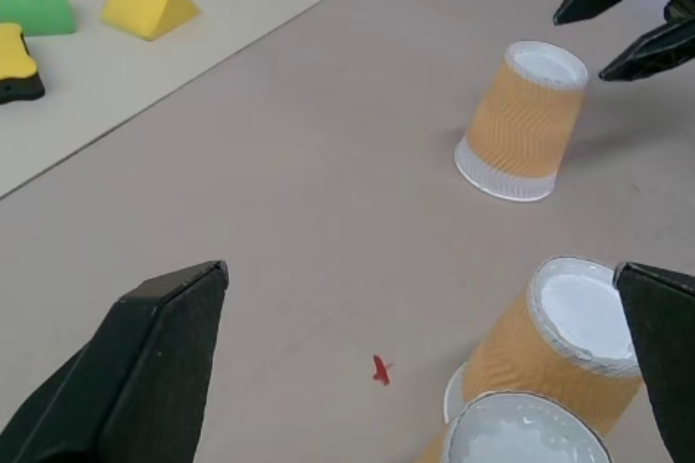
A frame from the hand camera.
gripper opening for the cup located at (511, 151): 6 centimeters.
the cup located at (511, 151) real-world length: 10 centimeters.
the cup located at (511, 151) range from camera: 36 centimeters.
